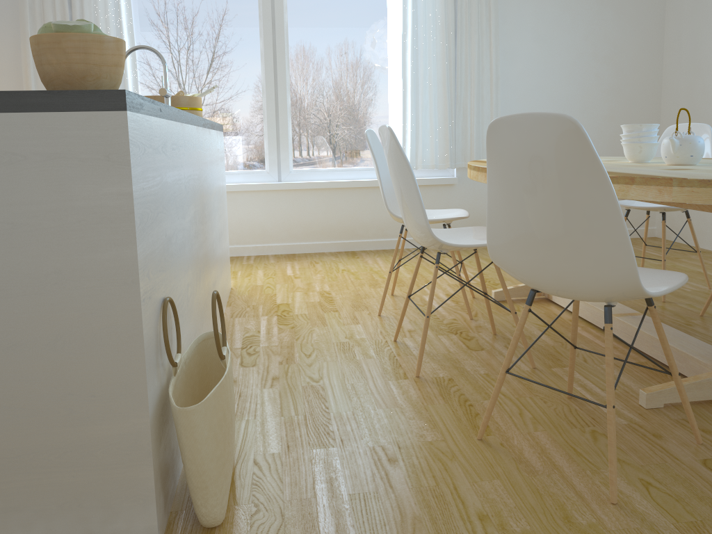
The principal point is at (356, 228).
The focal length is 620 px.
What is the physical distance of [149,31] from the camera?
4.44m

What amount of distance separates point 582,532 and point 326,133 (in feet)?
12.2

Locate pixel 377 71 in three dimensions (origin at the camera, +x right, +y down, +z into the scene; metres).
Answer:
(0.16, -1.19, 4.70)

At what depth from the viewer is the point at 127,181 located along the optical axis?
3.87 ft

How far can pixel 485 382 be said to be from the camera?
2144 mm

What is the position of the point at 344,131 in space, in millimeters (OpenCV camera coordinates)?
(-88, -746, 4726)

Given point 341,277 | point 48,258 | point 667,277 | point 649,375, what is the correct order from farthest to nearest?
point 341,277 → point 649,375 → point 667,277 → point 48,258

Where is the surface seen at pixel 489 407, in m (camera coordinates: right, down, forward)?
(0.37, 0.50, 1.72)

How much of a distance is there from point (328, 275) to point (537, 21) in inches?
102

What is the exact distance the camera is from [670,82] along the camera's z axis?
4.82m

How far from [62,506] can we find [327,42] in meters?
3.92

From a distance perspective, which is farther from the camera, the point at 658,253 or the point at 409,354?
the point at 658,253

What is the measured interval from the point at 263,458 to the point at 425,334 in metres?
0.79

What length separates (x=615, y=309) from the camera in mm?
2661

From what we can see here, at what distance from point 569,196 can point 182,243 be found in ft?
3.52

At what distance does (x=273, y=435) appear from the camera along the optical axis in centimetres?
179

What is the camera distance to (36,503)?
4.08 feet

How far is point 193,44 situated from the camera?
449cm

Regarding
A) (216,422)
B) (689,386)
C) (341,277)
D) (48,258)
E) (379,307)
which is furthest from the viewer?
(341,277)

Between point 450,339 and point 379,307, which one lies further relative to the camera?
point 379,307

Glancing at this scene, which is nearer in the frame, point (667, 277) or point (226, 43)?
point (667, 277)

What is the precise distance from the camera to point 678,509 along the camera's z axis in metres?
1.40

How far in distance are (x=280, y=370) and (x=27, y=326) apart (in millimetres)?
1216
